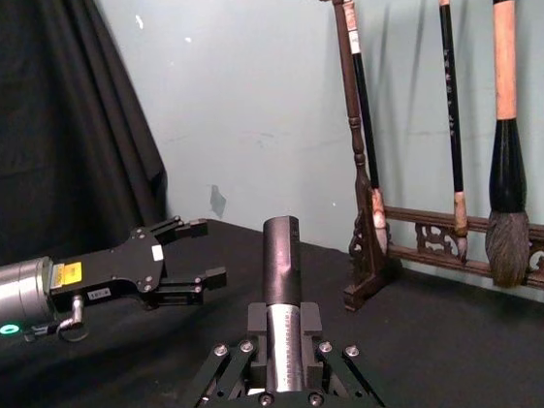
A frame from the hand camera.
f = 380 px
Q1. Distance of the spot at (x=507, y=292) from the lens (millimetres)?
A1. Approximately 398 mm.

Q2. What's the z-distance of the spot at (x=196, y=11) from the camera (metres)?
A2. Estimated at 0.650 m.

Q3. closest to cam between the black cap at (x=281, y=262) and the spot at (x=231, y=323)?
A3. Should be the black cap at (x=281, y=262).

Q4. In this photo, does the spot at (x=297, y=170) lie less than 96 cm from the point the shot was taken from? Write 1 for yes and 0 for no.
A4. 1

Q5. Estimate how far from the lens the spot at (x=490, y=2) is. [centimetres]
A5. I'd say 32.7 cm.

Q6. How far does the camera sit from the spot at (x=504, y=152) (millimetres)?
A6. Estimated at 285 mm.

